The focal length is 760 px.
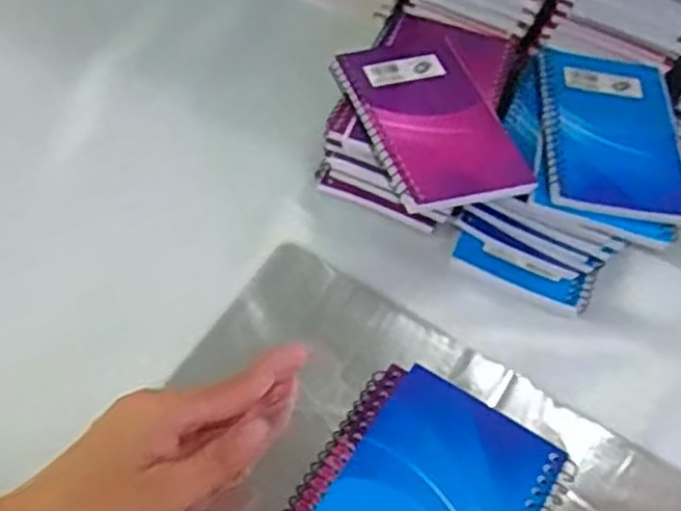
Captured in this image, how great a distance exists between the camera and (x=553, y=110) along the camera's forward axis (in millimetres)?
490

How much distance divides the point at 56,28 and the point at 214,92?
0.493ft

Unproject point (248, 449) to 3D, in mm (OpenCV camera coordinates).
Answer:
(-42, 88, 340)

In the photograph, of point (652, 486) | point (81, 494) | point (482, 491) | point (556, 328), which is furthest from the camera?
point (556, 328)

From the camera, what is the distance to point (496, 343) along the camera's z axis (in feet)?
1.469

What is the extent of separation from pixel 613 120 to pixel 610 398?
176 millimetres

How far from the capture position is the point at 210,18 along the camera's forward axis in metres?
0.597

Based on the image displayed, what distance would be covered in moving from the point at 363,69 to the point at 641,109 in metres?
0.180

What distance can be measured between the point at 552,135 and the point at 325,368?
0.668ft

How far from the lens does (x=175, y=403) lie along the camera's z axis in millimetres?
331

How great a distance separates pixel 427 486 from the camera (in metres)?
0.329

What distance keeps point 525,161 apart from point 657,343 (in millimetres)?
133

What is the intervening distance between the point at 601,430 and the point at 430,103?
8.48 inches

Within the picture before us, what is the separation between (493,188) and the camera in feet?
1.430

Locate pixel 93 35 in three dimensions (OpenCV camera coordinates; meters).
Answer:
(-0.190, -0.169, 0.577)

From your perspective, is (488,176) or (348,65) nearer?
(488,176)

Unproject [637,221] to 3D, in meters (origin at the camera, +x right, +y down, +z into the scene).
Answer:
(0.172, -0.019, 0.448)

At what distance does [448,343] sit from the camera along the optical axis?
440mm

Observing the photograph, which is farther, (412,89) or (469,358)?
(412,89)

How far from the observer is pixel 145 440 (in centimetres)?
31.6

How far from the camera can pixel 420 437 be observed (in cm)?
34.3

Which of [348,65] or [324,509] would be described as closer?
[324,509]

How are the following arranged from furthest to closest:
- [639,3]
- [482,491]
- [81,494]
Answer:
1. [639,3]
2. [482,491]
3. [81,494]
